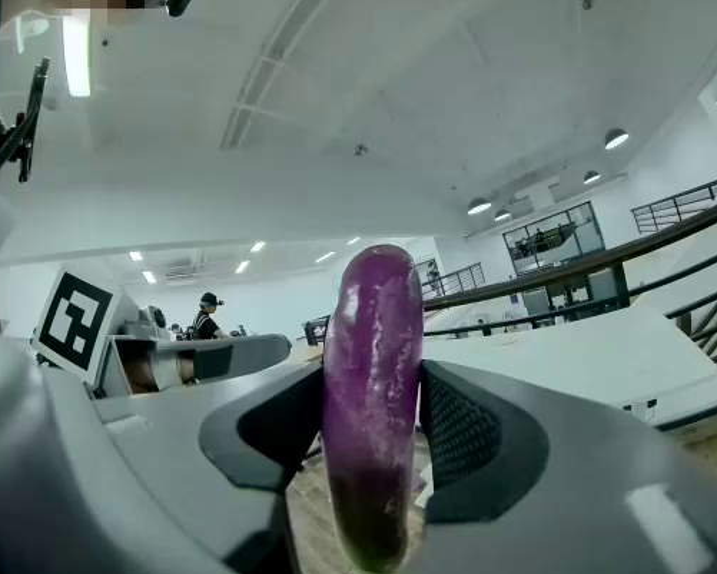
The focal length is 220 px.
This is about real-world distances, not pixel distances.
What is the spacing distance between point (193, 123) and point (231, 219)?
125.2cm

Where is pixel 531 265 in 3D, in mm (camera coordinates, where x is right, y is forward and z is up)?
(5834, 6005, 586)

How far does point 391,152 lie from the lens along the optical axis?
11.715ft

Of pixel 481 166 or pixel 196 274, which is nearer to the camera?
pixel 481 166

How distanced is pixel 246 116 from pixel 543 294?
9.620 meters

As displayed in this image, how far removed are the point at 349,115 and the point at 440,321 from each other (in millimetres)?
4420

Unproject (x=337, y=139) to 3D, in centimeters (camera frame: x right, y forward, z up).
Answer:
(-36.6, 285.5, 223.6)

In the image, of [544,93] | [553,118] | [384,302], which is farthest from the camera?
[553,118]

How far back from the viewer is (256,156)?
253.5cm

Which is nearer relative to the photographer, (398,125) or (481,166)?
(398,125)

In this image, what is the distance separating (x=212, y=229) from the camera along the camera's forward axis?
7.443ft

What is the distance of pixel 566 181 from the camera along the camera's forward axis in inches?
172.33

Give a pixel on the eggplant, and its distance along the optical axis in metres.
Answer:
(374, 367), 0.104 metres

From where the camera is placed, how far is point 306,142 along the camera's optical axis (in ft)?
9.085

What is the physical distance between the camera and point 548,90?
2068 millimetres

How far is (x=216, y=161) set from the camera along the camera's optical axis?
2.235 meters

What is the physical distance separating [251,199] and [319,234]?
3.576ft

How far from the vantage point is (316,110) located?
7.571ft
